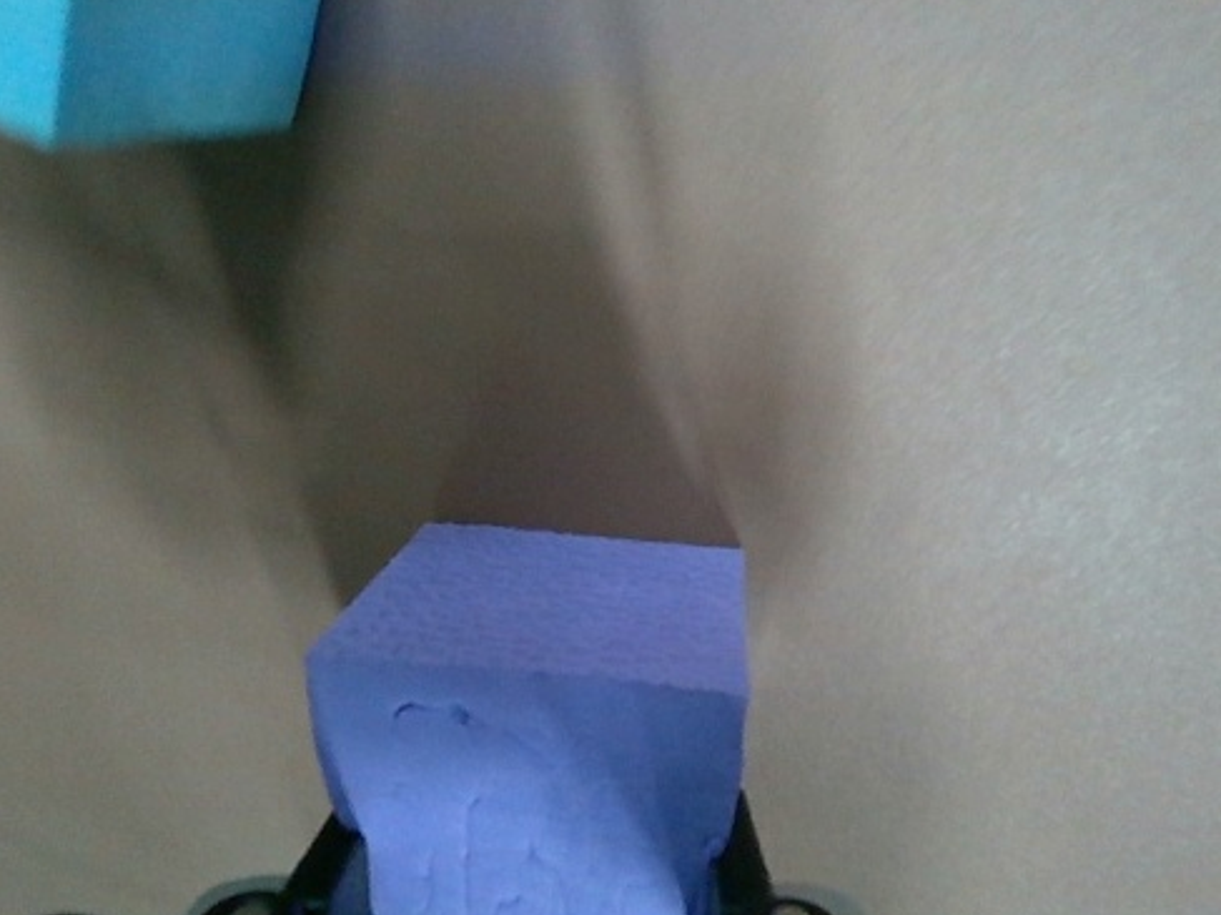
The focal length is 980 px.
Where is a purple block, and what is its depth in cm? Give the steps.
Pixel: (530, 698)
Edges: (326, 776), (730, 814)
Size in the image = sqrt((730 - 326)^2 + (814 - 776)^2) = 406 px
True size: about 5.5 cm
Distance from the camera = focal length * true size / size in the image = 980 * 5.5 / 406 = 13.3 cm
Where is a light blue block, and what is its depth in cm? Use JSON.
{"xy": [56, 11], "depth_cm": 9.8}
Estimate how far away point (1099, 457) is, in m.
0.16
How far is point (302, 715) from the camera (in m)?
0.20
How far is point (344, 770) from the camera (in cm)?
13.1
